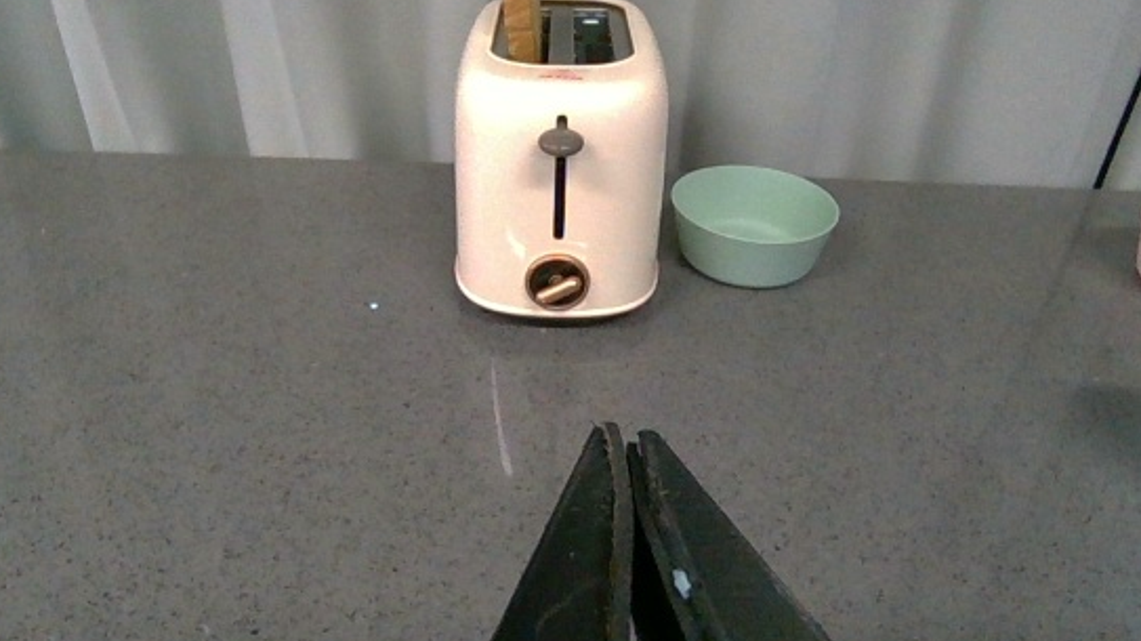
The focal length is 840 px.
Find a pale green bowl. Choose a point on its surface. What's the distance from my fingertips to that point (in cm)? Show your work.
Where the fingertips would meet: at (617, 457), depth: about 10.2 cm
Pale green bowl: at (757, 223), depth: about 66.7 cm
Forward = object depth - fingertip depth = 66.7 - 10.2 = 56.5 cm
Right of the fingertips: about 16.1 cm
Down from the fingertips: about -6.7 cm
Distance = sqrt(forward^2 + right^2 + down^2) = sqrt(56.5^2 + 16.1^2 + (-6.7)^2) = 59.1 cm
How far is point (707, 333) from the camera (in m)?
0.55
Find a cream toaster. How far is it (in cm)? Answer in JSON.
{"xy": [562, 154], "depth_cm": 44.2}
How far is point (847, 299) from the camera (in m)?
0.59
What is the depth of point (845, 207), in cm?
72.0
